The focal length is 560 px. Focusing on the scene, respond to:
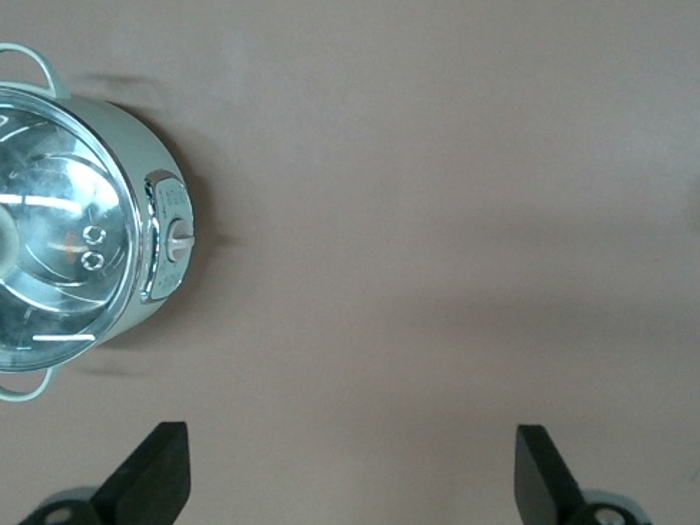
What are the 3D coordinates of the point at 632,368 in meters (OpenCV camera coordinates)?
(0.312, 0.117, 0.596)

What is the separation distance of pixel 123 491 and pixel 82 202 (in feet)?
1.59

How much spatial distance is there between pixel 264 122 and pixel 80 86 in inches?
7.63

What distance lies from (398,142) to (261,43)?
0.17 metres

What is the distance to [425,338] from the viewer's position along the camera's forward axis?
0.61 metres

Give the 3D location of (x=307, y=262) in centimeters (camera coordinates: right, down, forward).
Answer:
(-4.5, 0.0, 60.1)

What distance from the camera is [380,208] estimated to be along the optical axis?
585 millimetres

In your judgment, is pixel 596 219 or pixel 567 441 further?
pixel 567 441

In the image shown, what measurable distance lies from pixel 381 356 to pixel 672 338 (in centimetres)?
32.0

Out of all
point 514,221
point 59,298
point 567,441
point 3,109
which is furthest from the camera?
point 567,441

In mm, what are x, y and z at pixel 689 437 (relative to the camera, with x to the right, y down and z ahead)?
(383, 198, 604)

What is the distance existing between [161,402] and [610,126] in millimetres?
574

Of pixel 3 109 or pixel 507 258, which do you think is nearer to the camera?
pixel 3 109

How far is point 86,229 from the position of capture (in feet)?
1.78

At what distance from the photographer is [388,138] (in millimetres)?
571

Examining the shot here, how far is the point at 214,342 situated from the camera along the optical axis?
0.62 metres

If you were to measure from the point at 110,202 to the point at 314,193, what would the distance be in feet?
0.64

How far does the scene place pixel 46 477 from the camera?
2.194 ft

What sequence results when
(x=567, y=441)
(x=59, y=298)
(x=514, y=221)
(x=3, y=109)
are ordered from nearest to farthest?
1. (x=3, y=109)
2. (x=59, y=298)
3. (x=514, y=221)
4. (x=567, y=441)

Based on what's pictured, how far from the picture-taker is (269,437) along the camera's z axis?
640mm

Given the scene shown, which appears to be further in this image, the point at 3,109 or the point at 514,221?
the point at 514,221

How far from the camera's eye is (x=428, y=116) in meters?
0.56

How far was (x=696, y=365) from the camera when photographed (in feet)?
1.93
